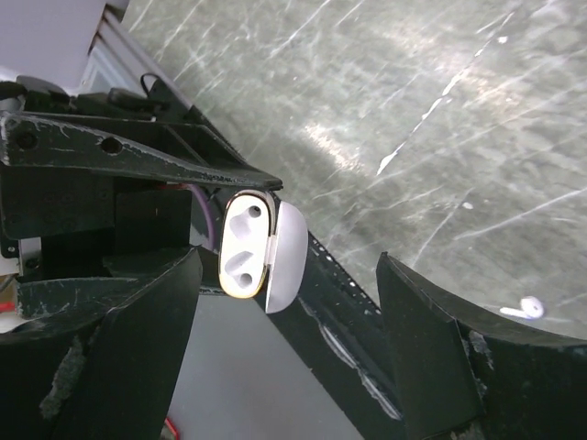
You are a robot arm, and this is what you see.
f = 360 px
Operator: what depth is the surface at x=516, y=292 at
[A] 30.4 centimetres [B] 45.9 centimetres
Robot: A
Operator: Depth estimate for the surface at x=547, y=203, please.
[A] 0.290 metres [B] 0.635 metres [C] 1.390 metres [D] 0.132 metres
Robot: A
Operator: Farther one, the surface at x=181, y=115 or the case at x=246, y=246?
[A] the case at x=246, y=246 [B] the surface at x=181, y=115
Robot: B
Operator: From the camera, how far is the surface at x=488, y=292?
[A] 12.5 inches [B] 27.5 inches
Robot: A
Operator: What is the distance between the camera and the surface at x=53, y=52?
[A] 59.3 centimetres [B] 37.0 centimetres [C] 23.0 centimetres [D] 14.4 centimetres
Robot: A
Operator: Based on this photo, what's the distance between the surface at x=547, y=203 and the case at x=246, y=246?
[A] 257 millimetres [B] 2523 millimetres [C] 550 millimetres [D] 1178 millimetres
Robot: A
